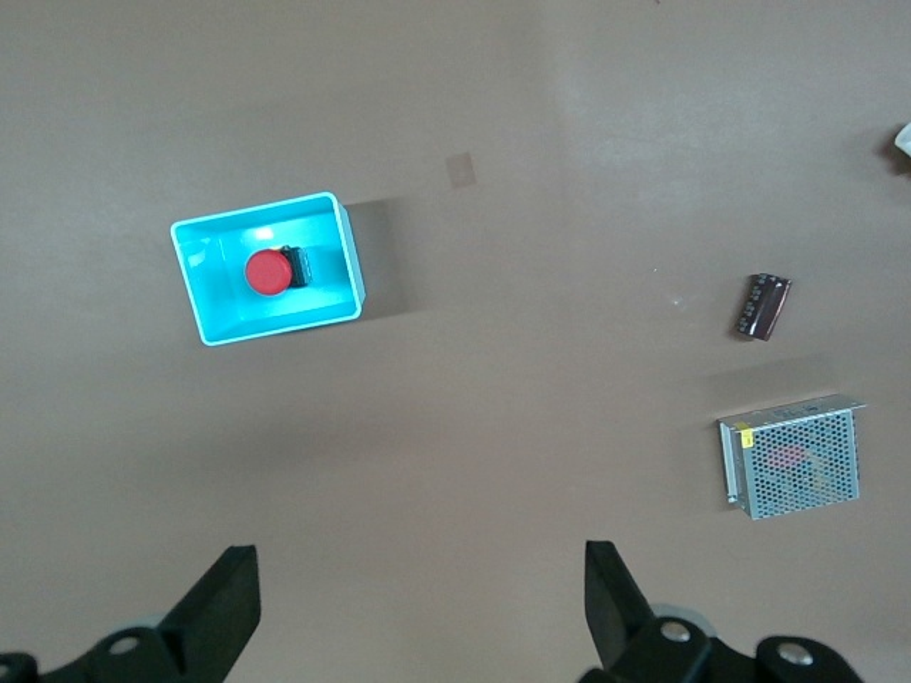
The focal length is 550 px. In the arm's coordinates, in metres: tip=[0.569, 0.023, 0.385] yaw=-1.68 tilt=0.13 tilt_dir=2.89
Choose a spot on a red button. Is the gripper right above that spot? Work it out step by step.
Red button: pixel (271, 273)
Going straight down, the gripper lands at: (456, 326)
Gap right in the picture: about -0.152 m
Gap up in the picture: about 0.063 m
Picture right, in the arm's axes = (cos(yaw), sin(yaw)) = (cos(-1.68), sin(-1.68)) = (-0.109, -0.994)
Picture up, in the arm's axes = (-sin(yaw), cos(yaw)) = (0.994, -0.109)
Move = gap right * picture right + gap up * picture up = -0.152 * (-0.109, -0.994) + 0.063 * (0.994, -0.109) = (0.079, 0.144) m
Target = tip + move = (0.569, 0.023) + (0.079, 0.144) = (0.648, 0.167) m
Length of the move = sqrt(0.079^2 + 0.144^2) = 0.164 m
Lined up (within 0.02 m)? 0.164 >= 0.02, so no
